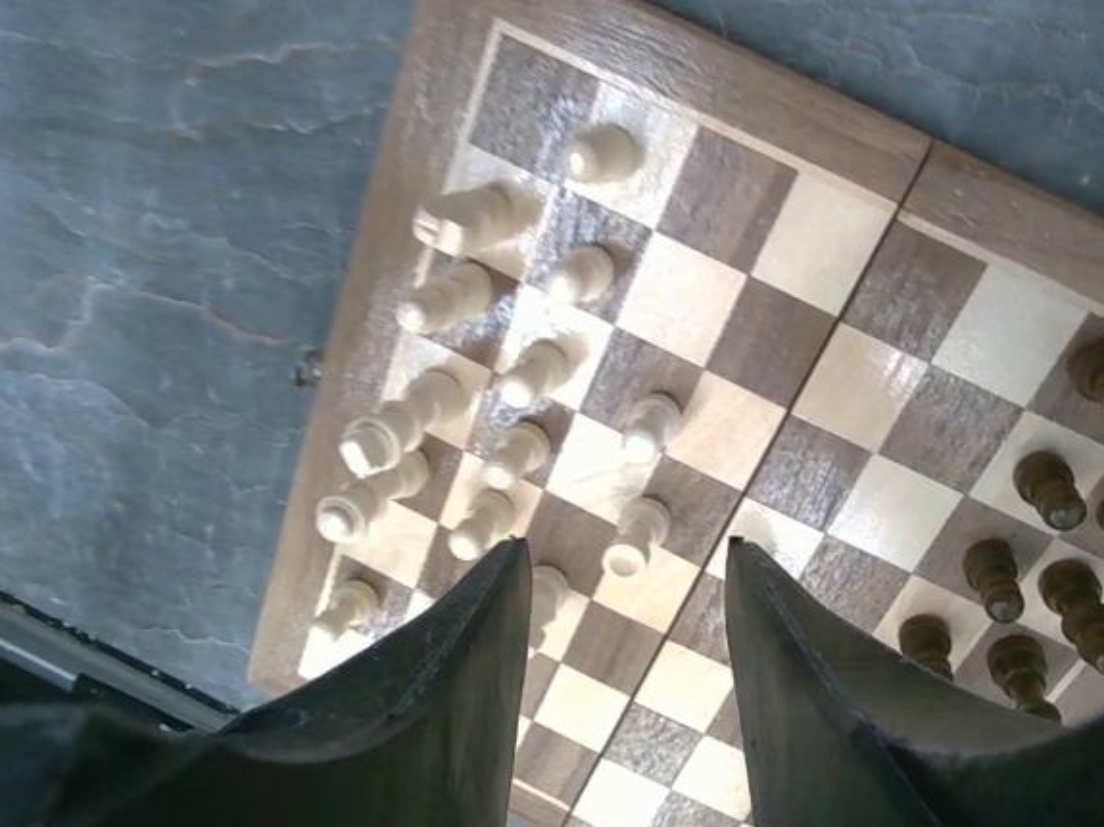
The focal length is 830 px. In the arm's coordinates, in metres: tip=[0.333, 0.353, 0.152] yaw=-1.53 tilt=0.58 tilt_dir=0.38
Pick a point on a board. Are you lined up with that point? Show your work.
Board: pixel (859, 296)
Spot straight below the gripper: (706, 399)
Offset right in the image ~ 0.042 m
Offset up in the image ~ 0.032 m
Image right, in the arm's axes = (cos(yaw), sin(yaw)) = (cos(-1.53), sin(-1.53)) = (0.041, -0.999)
Image up, in the arm's axes = (-sin(yaw), cos(yaw)) = (0.999, 0.041)
Move = offset right * image right + offset up * image up = 0.042 * (0.041, -0.999) + 0.032 * (0.999, 0.041) = (0.034, -0.041) m
Goal = tip + move = (0.333, 0.353) + (0.034, -0.041) = (0.367, 0.312) m
Distance to move = sqrt(0.034**2 + (-0.041)**2) = 0.053 m
Lined up (within 0.02 m)? 0.053 >= 0.02, so no
